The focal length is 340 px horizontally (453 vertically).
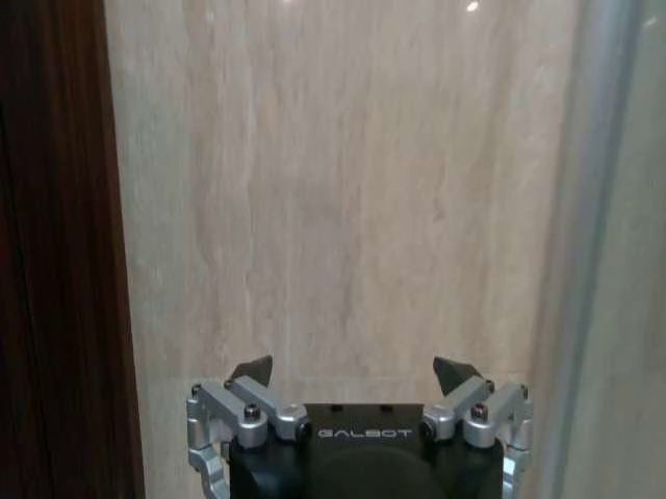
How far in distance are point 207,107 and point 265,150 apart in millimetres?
67

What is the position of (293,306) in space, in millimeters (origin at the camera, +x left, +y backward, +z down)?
(51, -397, 44)

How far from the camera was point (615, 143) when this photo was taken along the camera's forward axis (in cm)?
35.8

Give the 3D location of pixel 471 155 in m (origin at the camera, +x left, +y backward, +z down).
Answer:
(-0.154, -0.383, -0.087)

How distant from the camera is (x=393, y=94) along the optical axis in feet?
1.192

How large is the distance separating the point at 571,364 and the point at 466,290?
14.7 cm

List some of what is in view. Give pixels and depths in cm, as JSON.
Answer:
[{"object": "beige wall", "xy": [343, 187], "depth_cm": 37.7}]

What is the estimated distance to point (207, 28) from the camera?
1.103 ft

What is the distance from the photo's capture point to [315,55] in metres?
0.349

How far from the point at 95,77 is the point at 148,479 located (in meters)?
0.354

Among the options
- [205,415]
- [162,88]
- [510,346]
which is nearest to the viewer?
[205,415]

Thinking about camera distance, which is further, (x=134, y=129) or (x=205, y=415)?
(x=134, y=129)

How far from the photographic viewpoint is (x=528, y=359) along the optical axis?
0.438m

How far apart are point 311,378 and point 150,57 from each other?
31.7cm

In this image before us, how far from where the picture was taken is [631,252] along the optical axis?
37.9 centimetres

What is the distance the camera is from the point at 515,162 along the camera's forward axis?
1.275ft

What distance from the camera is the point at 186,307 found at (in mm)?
386
